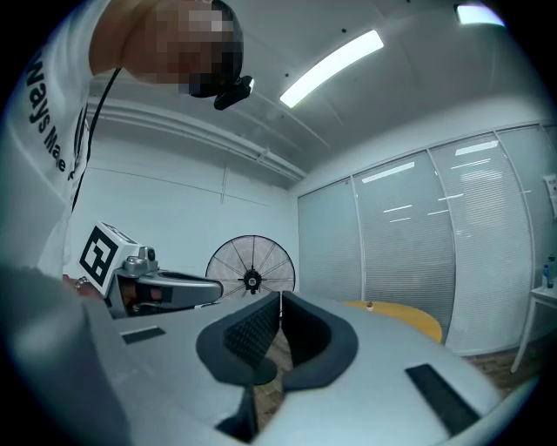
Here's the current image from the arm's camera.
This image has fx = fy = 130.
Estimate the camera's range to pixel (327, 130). 89.4 in
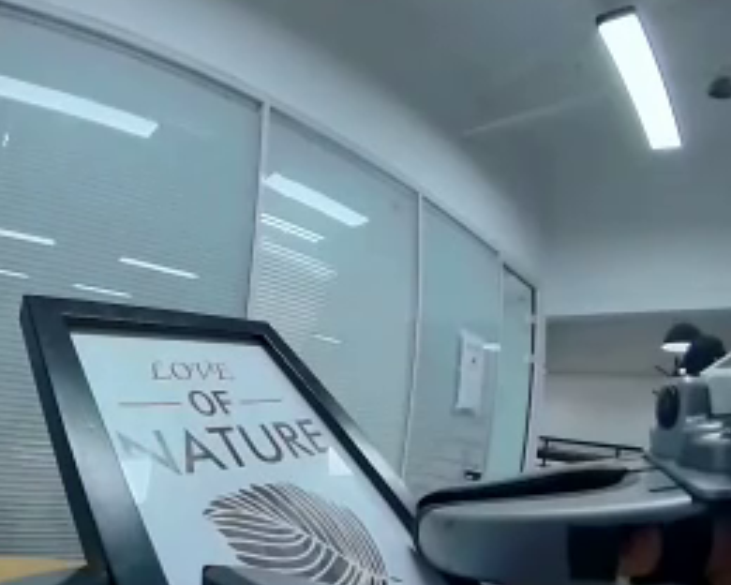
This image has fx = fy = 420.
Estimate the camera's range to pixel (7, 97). 37.9 in
